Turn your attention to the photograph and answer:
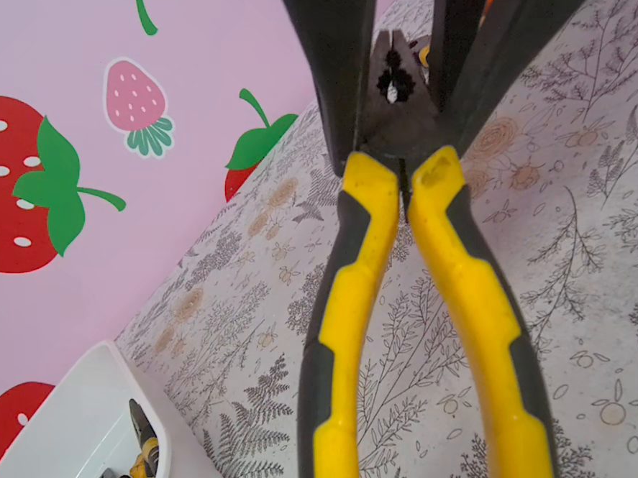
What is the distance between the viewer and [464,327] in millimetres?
85

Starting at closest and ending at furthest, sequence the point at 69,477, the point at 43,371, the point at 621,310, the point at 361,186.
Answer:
the point at 361,186
the point at 621,310
the point at 69,477
the point at 43,371

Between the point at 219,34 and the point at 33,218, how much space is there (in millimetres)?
282

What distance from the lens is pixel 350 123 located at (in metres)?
0.103

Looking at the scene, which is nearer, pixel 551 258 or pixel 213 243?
pixel 551 258

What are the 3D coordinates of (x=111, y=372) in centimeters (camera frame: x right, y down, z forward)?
(-17.6, 10.8, 41.0)

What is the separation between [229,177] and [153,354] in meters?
0.227

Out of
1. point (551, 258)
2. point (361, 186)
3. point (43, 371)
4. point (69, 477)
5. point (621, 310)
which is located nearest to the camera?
point (361, 186)

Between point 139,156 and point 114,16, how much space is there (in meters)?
0.132

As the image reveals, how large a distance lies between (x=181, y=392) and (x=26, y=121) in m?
0.319

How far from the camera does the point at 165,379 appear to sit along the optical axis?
444 millimetres

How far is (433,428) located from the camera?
0.731 ft

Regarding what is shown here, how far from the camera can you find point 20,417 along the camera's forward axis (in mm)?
560

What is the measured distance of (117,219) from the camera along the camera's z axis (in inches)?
22.66

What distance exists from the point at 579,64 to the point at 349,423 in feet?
1.039

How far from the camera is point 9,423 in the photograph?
1.826 ft

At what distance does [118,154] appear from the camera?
0.568 m

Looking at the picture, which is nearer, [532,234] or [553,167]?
[532,234]

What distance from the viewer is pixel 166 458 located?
9.46 inches

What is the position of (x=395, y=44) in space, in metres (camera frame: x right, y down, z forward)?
(0.019, -0.043, 0.123)

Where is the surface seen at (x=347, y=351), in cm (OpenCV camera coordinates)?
(0.5, 1.9, 8.3)

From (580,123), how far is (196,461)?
0.287 metres

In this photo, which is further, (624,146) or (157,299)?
(157,299)
